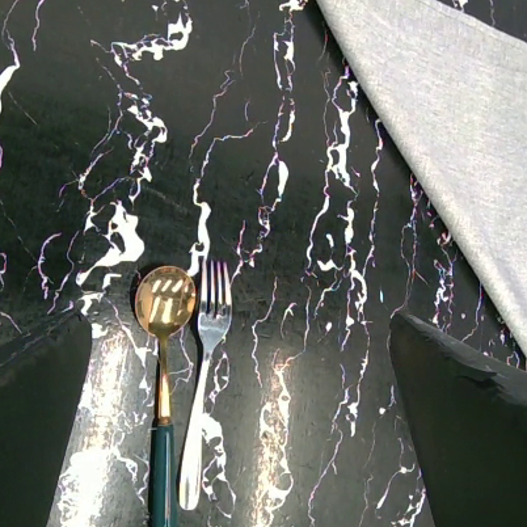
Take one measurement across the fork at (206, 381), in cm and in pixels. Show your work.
Real size ≈ 16.8 cm
Opposite edges: (193, 508), (220, 261)
Size in the image = √((220 − 193)² + (508 − 261)²) = 248 px
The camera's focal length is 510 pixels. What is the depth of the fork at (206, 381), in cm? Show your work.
Depth = focal length × real size ÷ size in the image = 510 × 16.8 ÷ 248 = 34.5 cm
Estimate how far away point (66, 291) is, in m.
0.312
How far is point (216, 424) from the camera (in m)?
0.355
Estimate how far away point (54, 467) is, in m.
0.120
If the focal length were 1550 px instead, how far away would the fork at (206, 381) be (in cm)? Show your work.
Depth = focal length × real size ÷ size in the image = 1550 × 16.8 ÷ 248 = 105.0 cm
